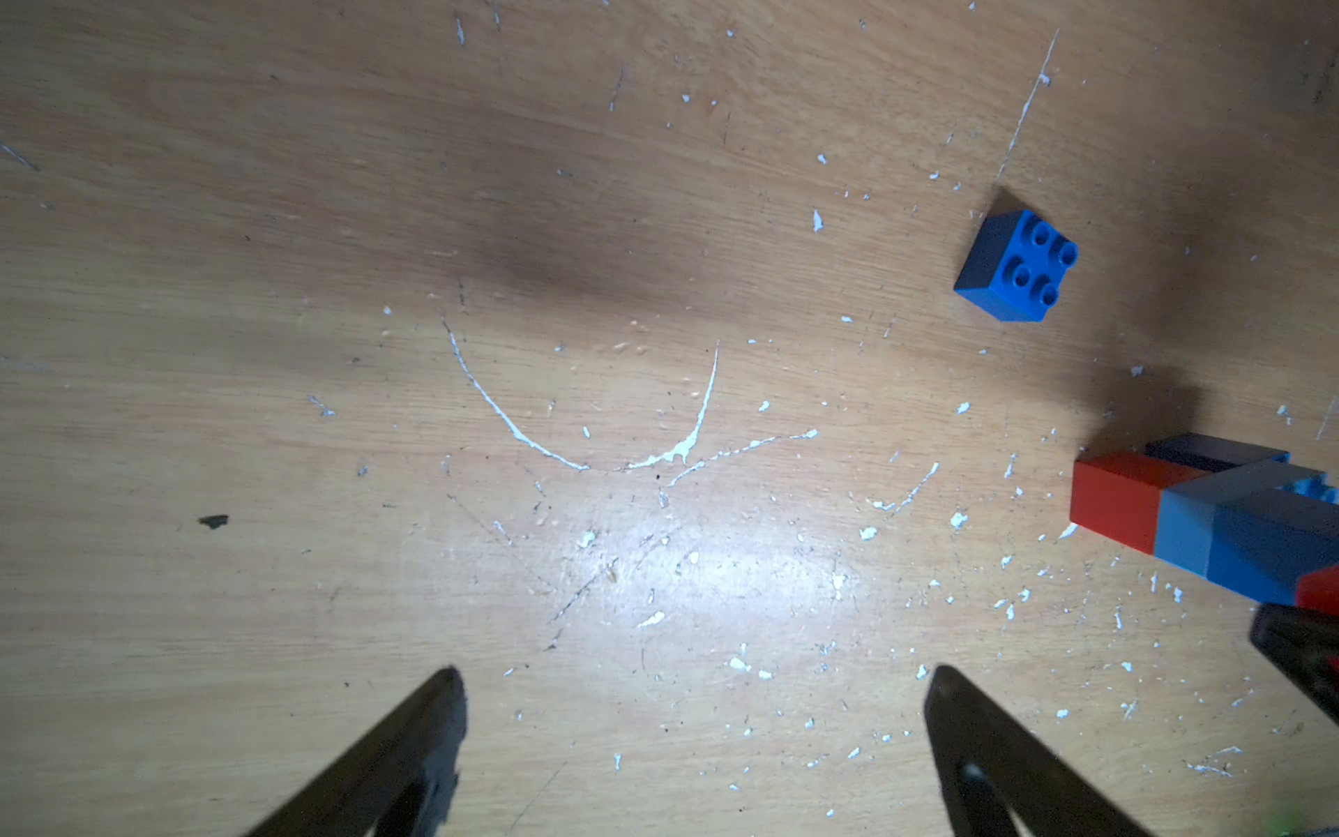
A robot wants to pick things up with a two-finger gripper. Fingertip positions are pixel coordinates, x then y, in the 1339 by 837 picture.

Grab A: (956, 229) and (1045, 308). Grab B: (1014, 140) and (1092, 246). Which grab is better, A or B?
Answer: A

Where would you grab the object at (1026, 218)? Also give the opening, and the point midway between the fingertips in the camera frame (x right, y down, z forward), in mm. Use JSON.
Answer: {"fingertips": [[939, 227], [1062, 306]], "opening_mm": 77, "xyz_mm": [142, -61, 204]}

